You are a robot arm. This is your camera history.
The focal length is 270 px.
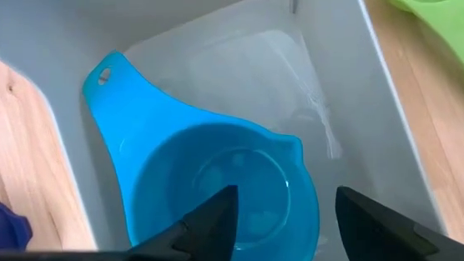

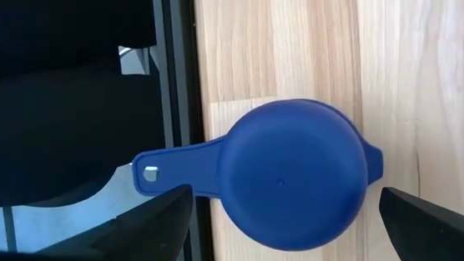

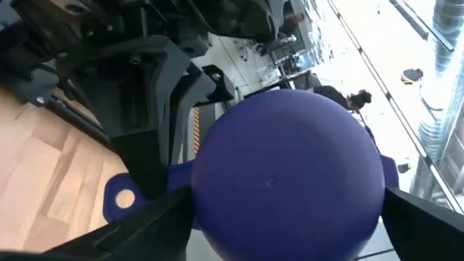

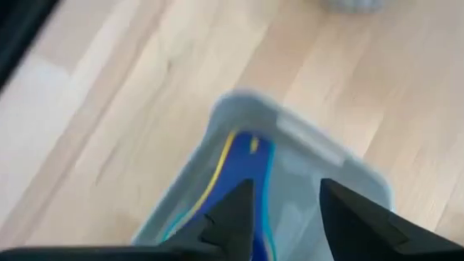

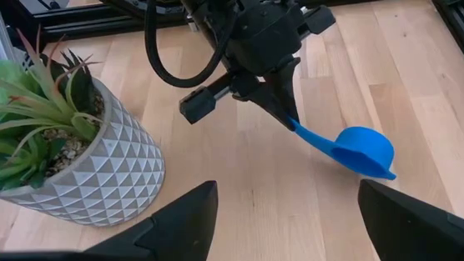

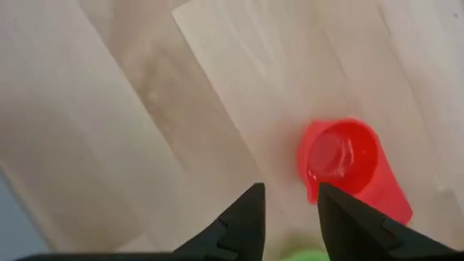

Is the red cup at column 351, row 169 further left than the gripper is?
no
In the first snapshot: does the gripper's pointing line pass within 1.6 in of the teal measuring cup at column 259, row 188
yes
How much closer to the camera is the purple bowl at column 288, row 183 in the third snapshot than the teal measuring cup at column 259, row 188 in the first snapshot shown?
3.0 in
